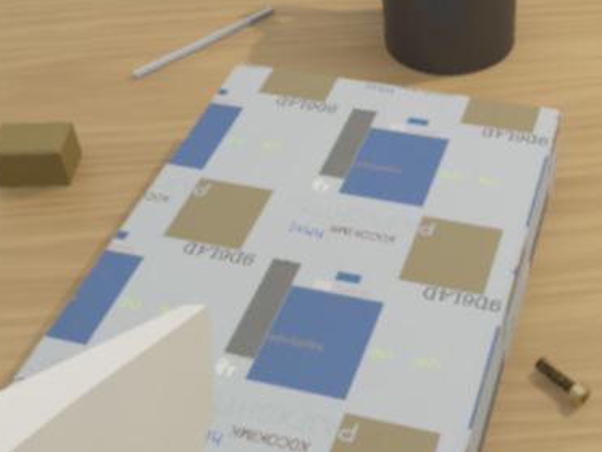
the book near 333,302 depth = 338 millimeters
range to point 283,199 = 377 millimeters
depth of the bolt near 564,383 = 339 millimeters
